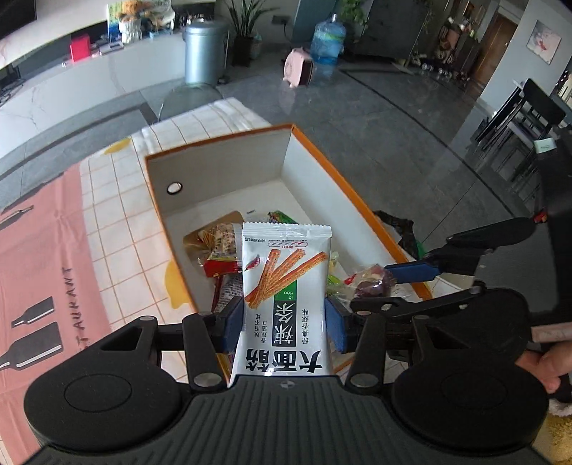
How far from the camera would you say the point at [237, 44] is? Roughly is fine. Answer in a sentence. The range from the camera to the point at [237, 44] is 60 inches.
quick check: the point at [494, 104] or the point at [380, 81] closer to cam? Answer in a sentence. Comparing the point at [494, 104] with the point at [380, 81], the nearer to the camera is the point at [380, 81].
Could you work out the distance between the point at [405, 216] and the point at [264, 188]? Roughly is fine. Answer in a sentence. Measured point to point, the point at [405, 216] and the point at [264, 188] are 34 inches apart.
Of the point at [223, 40] and the point at [264, 188], which one is farther from the camera? Answer in a sentence. Comparing how far the point at [264, 188] and the point at [223, 40] are from the camera, the farther is the point at [223, 40].
